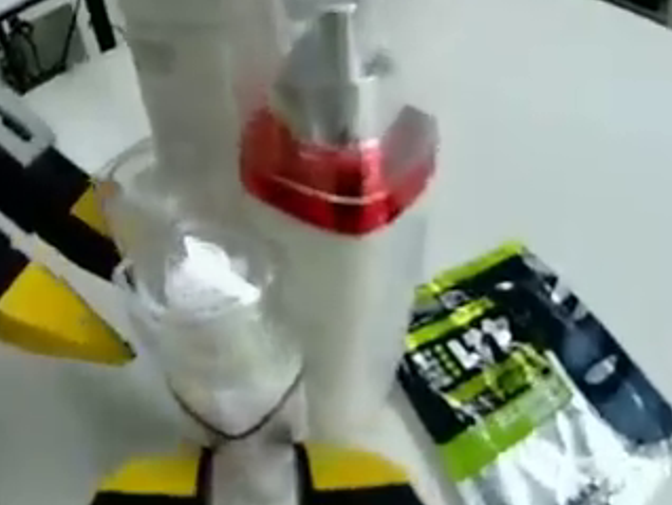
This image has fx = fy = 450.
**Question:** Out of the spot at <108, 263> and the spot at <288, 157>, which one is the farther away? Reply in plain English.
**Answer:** That's the spot at <108, 263>.

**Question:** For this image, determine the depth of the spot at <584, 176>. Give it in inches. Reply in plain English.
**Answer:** Maybe 11.5 inches.

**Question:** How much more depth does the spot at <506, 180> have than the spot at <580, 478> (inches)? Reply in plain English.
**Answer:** My estimate is 5.4 inches.

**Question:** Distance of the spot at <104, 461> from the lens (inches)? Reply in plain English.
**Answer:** Around 6.2 inches.

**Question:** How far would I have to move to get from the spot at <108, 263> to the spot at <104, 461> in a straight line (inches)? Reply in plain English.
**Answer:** Best guess: 3.6 inches.

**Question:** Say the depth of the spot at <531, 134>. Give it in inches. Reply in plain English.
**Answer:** Close to 13.0 inches.

